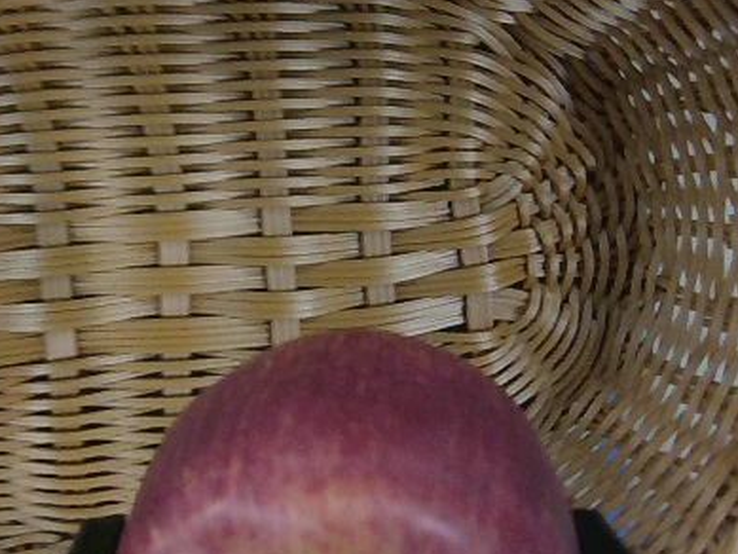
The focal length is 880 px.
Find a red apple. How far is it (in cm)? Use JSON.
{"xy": [350, 520], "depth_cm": 10.7}
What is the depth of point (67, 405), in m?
0.267
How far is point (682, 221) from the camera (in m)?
0.279
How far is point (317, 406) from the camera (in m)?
0.123
